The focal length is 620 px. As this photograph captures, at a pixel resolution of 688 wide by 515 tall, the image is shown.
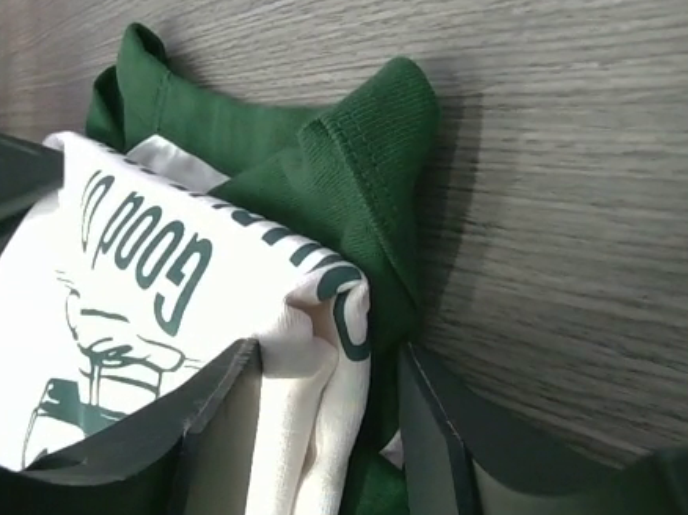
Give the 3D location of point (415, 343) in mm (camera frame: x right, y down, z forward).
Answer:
(17, 21, 151)

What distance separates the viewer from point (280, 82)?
194 millimetres

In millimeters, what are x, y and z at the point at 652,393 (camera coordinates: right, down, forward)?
(55, 24, 109)

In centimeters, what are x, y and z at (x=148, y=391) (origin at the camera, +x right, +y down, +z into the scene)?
(-5.6, 3.8, 17.2)

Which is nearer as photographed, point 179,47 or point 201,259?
point 201,259

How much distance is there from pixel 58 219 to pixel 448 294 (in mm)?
185

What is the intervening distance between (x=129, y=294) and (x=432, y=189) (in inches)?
3.86

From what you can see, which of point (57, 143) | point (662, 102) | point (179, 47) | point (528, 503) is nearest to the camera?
point (528, 503)

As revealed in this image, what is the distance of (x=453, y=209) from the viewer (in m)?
0.143

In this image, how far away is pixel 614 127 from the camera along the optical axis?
114 millimetres

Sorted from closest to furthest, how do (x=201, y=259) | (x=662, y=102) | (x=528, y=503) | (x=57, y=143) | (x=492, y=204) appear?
(x=528, y=503), (x=662, y=102), (x=492, y=204), (x=201, y=259), (x=57, y=143)

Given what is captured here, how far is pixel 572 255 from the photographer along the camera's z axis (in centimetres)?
12.0

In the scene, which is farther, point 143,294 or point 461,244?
point 143,294

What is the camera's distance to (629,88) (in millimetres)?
112

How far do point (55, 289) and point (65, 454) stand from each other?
0.595ft

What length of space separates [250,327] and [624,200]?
82 mm

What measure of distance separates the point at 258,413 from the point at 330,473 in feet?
0.071

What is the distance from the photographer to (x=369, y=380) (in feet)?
0.492

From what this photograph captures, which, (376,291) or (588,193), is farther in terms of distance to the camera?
(376,291)

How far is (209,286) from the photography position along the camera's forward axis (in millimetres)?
156

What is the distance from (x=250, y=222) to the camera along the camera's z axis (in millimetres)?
158

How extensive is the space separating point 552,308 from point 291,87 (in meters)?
0.108

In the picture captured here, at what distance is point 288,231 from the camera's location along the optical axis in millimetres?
151
